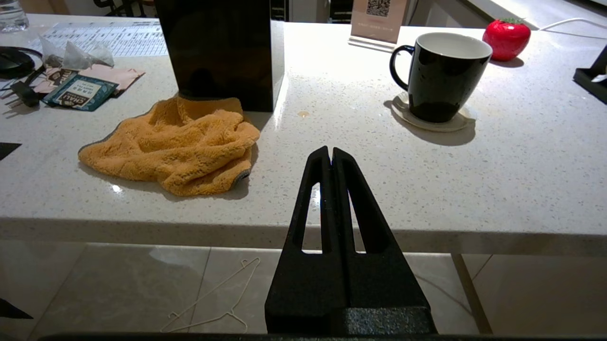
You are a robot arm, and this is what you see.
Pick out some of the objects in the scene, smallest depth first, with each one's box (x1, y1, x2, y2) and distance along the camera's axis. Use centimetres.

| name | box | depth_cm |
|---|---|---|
| orange cloth | [78, 97, 260, 196] | 33.1 |
| black mug | [389, 33, 492, 123] | 37.5 |
| black box | [155, 0, 285, 112] | 38.5 |
| green tea packet | [42, 73, 118, 111] | 45.4 |
| white coaster | [392, 91, 477, 133] | 45.5 |
| pink tea packet | [34, 64, 145, 97] | 50.6 |
| red apple | [482, 18, 531, 61] | 57.4 |

